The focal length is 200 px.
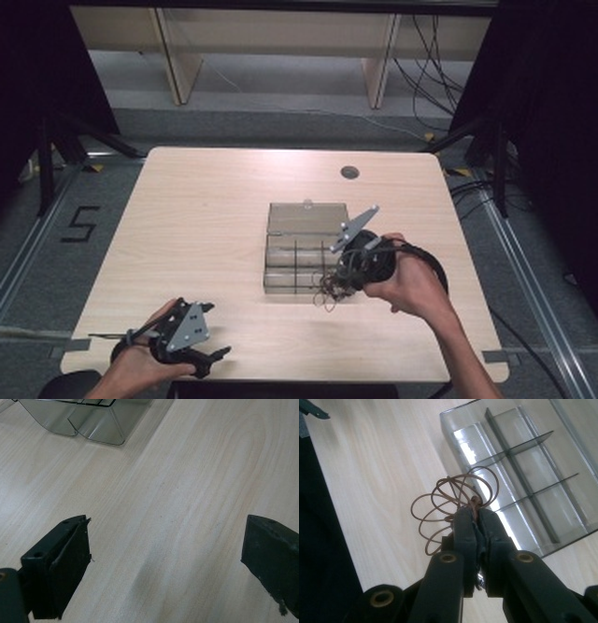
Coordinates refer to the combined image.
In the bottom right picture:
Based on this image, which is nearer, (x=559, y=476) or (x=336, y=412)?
(x=559, y=476)

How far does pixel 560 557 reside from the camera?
9.29 inches

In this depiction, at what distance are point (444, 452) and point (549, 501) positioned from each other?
0.145m

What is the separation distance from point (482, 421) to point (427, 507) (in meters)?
0.136

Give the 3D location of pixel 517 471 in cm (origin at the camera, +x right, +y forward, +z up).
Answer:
(8.7, 25.4, 5.0)

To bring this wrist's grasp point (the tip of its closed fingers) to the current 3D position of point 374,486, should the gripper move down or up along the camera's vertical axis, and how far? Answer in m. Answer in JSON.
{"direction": "up", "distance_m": 0.037}

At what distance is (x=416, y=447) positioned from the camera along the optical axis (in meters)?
0.263

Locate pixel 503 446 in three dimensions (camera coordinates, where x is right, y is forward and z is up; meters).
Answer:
(0.072, 0.261, 0.084)

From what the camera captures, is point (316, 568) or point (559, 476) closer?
point (559, 476)

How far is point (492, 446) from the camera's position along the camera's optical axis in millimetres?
262

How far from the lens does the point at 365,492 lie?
0.253m

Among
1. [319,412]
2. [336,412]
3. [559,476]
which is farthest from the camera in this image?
[336,412]

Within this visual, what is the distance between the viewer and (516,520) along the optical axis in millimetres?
244

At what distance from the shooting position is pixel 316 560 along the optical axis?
0.282 metres

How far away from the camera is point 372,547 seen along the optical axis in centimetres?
24.1

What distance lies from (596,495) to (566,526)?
57mm

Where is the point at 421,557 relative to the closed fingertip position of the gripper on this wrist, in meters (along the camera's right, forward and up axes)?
(-0.044, 0.126, -0.049)

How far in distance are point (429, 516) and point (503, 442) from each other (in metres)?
0.137

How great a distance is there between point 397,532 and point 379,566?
0.044m

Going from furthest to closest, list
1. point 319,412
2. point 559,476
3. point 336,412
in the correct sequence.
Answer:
point 336,412 → point 559,476 → point 319,412

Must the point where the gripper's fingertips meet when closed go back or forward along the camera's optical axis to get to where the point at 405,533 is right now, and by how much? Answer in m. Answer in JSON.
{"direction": "forward", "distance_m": 0.131}

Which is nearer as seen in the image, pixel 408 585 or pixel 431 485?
pixel 408 585

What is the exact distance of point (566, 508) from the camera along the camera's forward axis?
0.805 ft

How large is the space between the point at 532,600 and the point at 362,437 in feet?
0.916

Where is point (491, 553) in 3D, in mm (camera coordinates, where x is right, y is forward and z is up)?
(16, 76, -16)

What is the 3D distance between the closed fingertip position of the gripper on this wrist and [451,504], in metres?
0.138

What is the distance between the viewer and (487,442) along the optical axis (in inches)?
10.34
